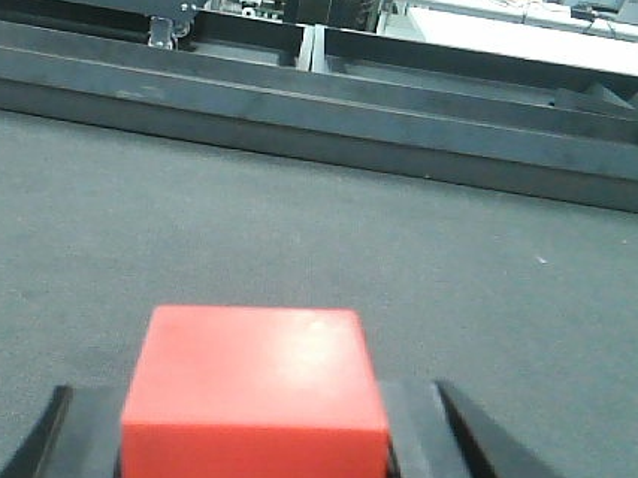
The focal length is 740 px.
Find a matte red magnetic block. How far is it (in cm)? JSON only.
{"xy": [254, 459], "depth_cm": 9.2}
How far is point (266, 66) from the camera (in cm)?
110.6
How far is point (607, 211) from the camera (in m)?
0.907
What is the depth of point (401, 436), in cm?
9.5
